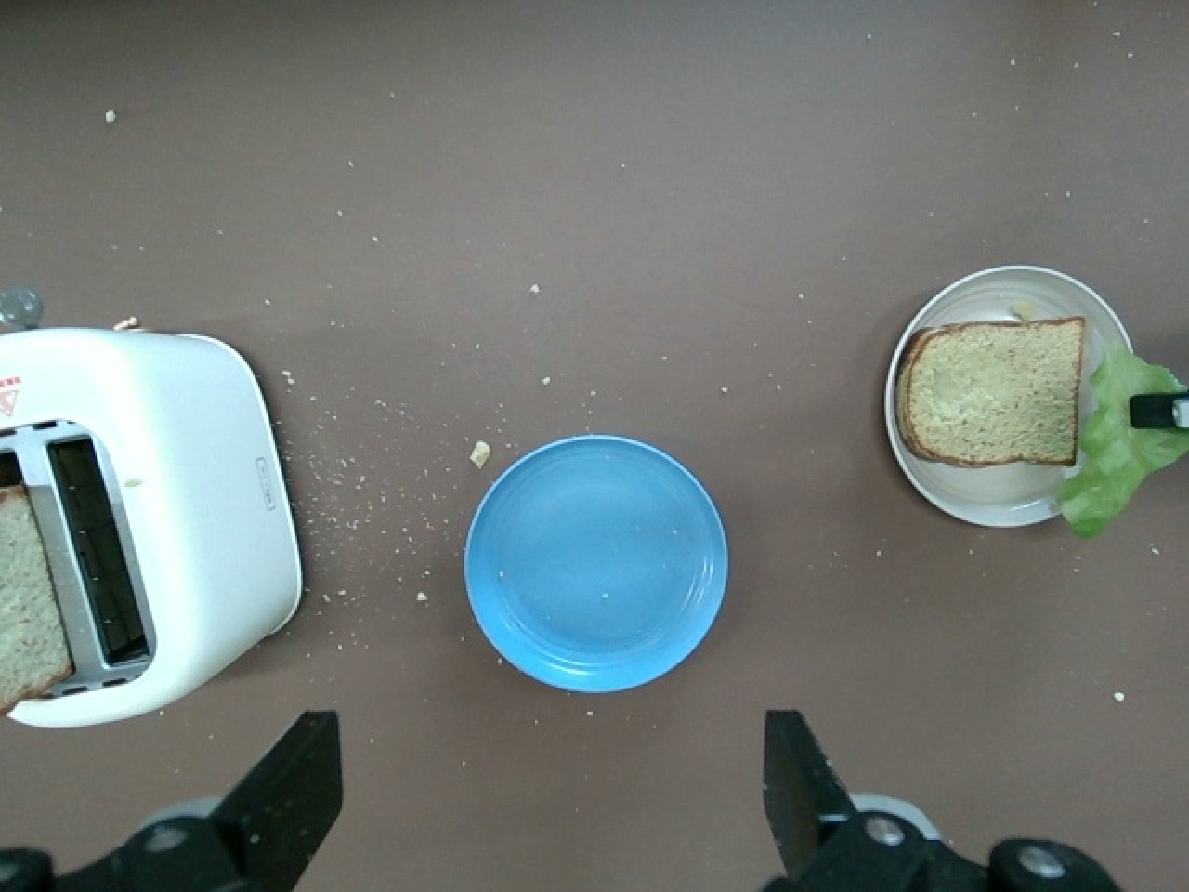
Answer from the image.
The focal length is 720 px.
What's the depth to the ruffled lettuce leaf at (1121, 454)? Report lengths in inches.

20.3

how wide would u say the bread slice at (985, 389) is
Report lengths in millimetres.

140

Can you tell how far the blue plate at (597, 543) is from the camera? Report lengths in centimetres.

55.8

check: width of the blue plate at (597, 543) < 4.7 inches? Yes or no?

No

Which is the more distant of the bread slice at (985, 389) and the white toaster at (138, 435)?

bread slice

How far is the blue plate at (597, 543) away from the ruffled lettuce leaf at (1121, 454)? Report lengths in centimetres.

38.7

